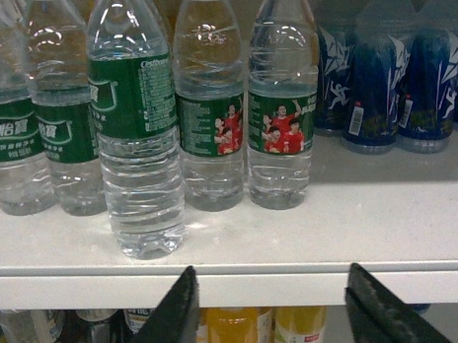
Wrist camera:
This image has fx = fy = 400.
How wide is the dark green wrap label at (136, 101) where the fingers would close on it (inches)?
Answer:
2.1 inches
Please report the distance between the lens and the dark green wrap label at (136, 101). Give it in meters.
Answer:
0.262 meters
